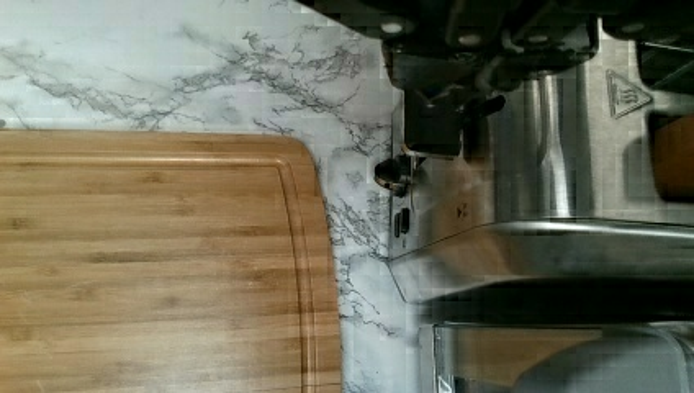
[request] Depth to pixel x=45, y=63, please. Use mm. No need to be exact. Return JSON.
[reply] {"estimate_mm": 358}
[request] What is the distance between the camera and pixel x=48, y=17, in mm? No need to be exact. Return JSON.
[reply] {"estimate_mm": 367}
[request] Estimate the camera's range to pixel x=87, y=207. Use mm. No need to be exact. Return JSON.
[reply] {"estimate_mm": 322}
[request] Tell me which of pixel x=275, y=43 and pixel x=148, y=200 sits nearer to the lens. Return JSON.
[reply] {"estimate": "pixel x=148, y=200"}
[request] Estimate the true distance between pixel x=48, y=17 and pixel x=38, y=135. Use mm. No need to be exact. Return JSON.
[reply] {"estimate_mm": 100}
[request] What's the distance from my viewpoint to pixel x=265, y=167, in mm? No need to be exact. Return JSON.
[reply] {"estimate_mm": 351}
